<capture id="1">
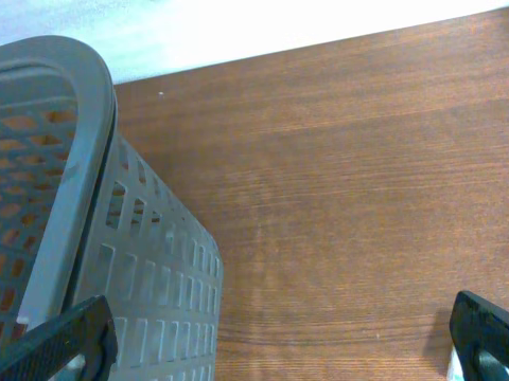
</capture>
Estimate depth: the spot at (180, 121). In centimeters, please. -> 54.7 centimetres
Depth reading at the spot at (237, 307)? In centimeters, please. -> 40.2 centimetres
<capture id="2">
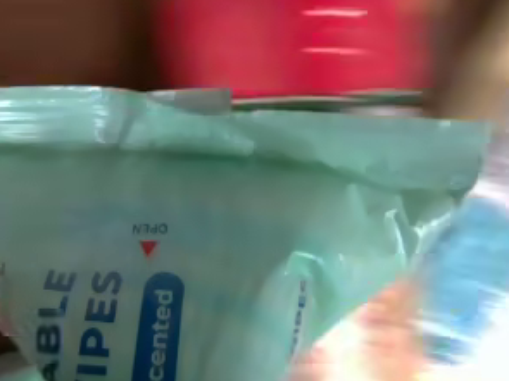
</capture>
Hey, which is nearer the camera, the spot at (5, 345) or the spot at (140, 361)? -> the spot at (140, 361)
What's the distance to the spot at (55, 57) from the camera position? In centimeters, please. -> 20.7 centimetres
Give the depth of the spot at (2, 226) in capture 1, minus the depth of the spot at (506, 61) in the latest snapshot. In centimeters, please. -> 19.6 centimetres
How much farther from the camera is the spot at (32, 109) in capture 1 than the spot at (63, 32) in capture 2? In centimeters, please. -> 3.9 centimetres
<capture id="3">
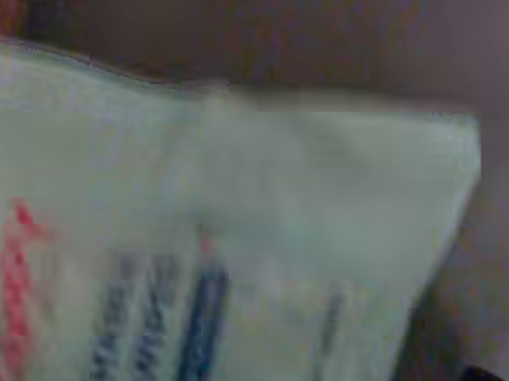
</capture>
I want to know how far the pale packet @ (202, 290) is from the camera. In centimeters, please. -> 8.2 centimetres
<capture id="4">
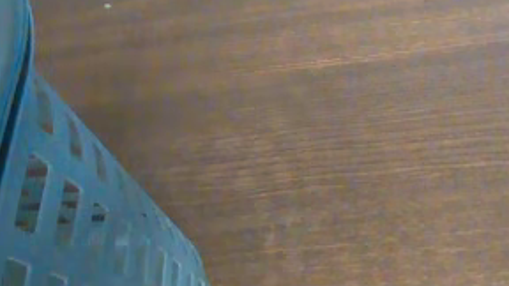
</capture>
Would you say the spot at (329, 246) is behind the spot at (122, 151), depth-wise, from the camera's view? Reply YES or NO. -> NO
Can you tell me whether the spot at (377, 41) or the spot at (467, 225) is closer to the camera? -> the spot at (467, 225)
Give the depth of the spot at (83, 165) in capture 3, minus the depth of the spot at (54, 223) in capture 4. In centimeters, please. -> -12.7 centimetres
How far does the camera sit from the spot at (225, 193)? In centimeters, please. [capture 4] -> 45.8 centimetres
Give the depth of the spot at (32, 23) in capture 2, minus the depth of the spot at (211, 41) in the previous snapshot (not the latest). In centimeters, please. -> 9.8 centimetres
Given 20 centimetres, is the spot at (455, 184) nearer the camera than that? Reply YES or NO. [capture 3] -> YES
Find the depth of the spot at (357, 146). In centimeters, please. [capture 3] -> 9.1 centimetres
